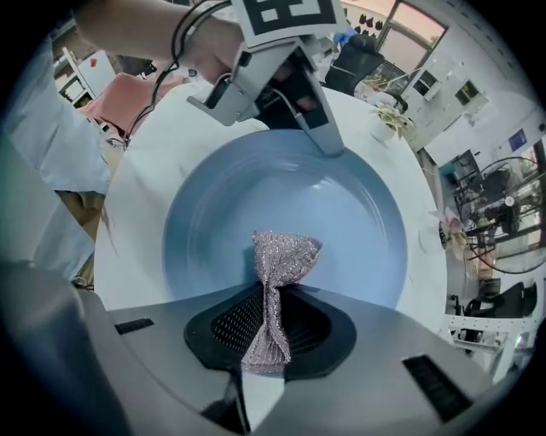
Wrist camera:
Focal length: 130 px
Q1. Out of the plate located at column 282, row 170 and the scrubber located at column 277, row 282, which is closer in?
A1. scrubber

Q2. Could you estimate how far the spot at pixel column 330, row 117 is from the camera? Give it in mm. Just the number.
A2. 93

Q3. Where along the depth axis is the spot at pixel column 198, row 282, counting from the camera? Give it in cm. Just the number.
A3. 10.5

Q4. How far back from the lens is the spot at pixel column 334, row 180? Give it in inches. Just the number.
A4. 6.0

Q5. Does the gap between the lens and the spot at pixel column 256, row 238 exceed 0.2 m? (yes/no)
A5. No.

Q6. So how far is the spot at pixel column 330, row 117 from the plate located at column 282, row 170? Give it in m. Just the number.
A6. 0.077

